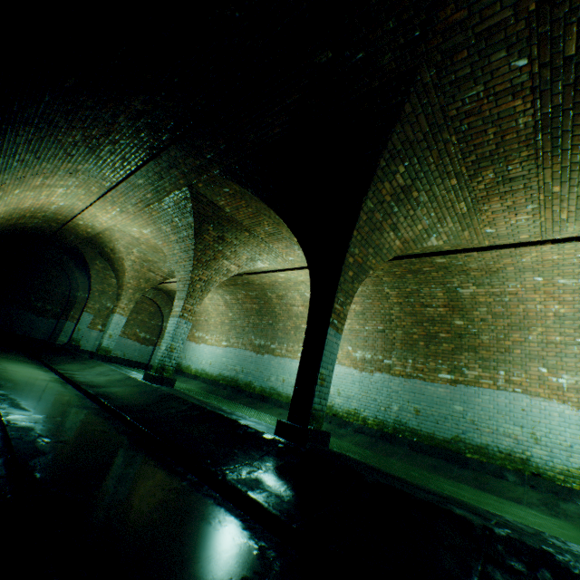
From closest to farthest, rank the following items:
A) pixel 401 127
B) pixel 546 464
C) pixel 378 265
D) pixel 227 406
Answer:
pixel 401 127, pixel 378 265, pixel 546 464, pixel 227 406

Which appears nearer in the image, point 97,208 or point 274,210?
point 274,210

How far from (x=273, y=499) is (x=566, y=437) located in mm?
6812

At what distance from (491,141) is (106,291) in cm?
1659

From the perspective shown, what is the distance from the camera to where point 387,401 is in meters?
8.59

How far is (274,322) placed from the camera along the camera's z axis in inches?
491

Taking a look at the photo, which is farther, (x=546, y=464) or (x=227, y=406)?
(x=227, y=406)

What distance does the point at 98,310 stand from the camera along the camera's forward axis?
15070 mm

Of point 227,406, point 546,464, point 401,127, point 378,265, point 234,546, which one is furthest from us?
point 227,406

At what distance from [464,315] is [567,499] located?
4.05 m

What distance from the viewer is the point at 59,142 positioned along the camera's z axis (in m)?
4.96

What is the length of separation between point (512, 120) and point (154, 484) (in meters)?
5.76

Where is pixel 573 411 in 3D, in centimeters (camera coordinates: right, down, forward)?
(600, 258, 614)

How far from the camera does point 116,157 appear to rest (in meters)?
5.95

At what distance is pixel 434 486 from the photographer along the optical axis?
5.95m

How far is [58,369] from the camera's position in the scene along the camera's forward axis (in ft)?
28.0

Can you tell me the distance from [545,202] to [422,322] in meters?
4.51

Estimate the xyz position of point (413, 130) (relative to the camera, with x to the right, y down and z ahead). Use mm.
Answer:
(1648, -2119, 3863)

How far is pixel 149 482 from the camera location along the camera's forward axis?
2914mm

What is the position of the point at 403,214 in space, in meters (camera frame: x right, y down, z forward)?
(1.97, -1.31, 5.02)

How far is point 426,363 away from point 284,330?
5.65 m

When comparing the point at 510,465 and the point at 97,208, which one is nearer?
the point at 510,465

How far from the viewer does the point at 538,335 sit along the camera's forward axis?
6.76m
